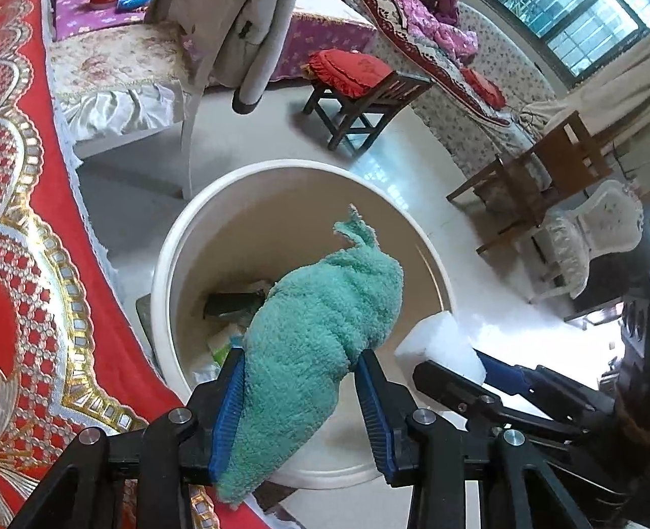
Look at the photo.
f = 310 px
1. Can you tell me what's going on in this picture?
A gripper with blue-lined jaws holds a rolled green cloth over a round cream bin, beside a red patterned tablecloth in a room with chairs and stools.
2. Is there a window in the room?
Yes, at the top right
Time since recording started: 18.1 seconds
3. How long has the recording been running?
18.1 seconds
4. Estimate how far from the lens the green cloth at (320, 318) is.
~4.2 inches
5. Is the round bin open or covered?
Open, with no lid on
